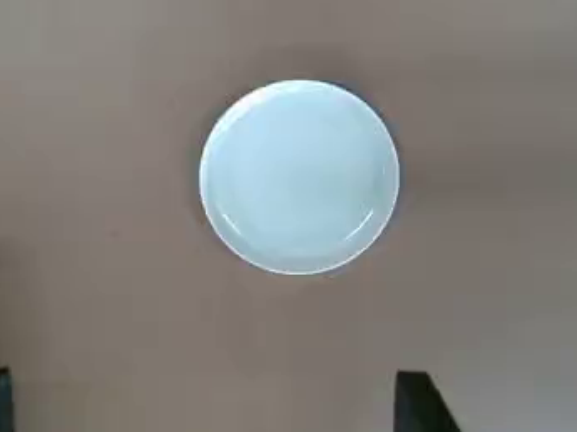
depth of point <285, 153>: 611 mm
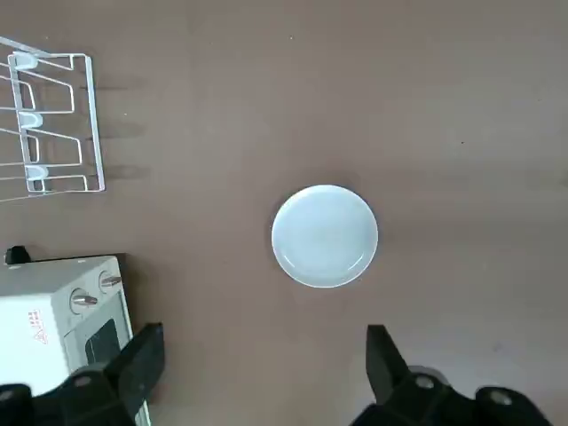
depth of point <239, 100>: 583 mm
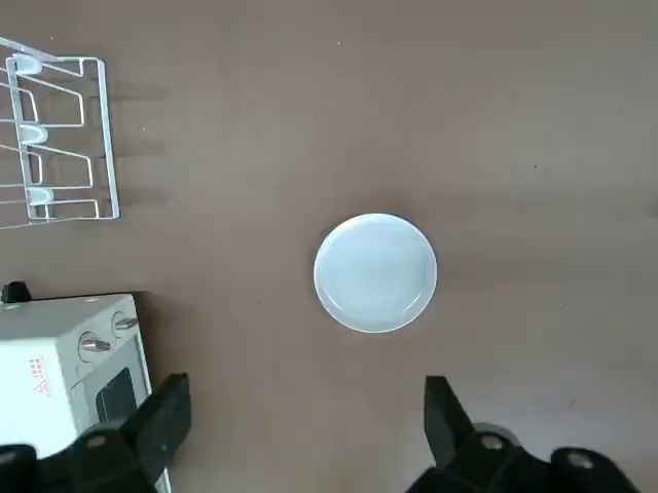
depth of point <60, 47>: 569 mm
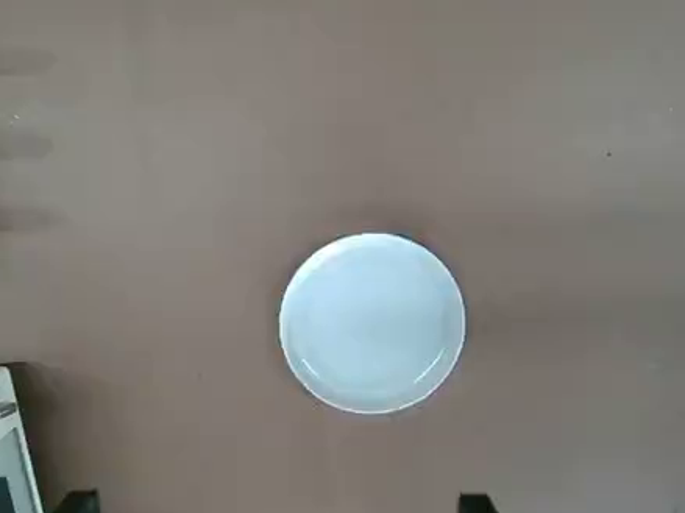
depth of point <515, 278>: 622 mm
